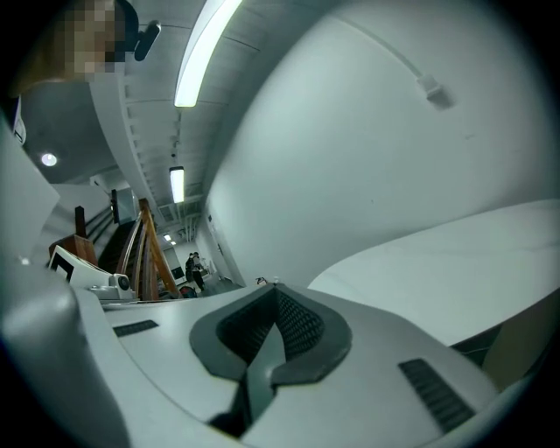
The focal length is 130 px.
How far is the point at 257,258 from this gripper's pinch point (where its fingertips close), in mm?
1704

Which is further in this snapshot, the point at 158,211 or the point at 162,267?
the point at 158,211

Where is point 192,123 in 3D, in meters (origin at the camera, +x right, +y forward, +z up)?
(-1.068, 1.230, 1.199)

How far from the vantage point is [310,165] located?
2.573 feet

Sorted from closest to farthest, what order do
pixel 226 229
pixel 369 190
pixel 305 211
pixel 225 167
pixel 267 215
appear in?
pixel 369 190 < pixel 305 211 < pixel 267 215 < pixel 225 167 < pixel 226 229

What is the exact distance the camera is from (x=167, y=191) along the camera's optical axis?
7.265 feet

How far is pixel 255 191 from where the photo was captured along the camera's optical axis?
4.276ft

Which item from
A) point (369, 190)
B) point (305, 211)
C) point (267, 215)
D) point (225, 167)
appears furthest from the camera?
point (225, 167)

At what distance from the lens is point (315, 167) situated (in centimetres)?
76.3

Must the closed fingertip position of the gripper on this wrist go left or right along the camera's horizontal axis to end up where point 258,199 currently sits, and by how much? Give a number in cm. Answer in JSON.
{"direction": "left", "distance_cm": 20.5}

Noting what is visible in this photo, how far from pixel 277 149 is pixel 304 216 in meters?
0.55

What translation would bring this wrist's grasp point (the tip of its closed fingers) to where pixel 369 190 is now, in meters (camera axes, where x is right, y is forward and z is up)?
(0.460, 0.476, 0.209)

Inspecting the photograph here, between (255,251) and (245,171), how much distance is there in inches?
39.12

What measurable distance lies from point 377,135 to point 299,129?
18.40 inches

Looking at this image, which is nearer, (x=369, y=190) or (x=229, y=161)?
(x=369, y=190)

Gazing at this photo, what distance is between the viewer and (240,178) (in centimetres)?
143.8

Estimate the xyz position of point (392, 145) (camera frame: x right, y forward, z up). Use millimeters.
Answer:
(506, 438, 340)

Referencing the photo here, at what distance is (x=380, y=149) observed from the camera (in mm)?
482

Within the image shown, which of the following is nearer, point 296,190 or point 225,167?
point 296,190

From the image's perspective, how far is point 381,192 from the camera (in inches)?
21.48

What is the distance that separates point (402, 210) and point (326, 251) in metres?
0.54

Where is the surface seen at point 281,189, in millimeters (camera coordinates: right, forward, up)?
(12, 1033, 253)

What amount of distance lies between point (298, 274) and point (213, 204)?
2.14 meters

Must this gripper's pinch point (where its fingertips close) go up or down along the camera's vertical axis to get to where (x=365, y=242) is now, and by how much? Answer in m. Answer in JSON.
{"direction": "down", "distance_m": 0.070}

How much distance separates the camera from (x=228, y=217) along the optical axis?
2035 millimetres

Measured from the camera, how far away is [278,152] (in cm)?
93.2

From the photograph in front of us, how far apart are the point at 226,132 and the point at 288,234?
143.6 cm
